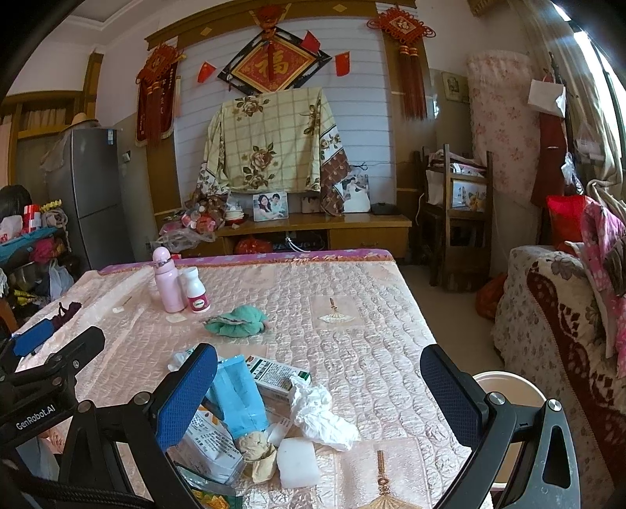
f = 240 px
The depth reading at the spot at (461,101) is 1280 mm.
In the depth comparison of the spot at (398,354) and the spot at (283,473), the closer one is the spot at (283,473).
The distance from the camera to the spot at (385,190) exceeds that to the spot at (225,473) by 1491 mm.
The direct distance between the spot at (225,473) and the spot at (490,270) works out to 1676 mm.
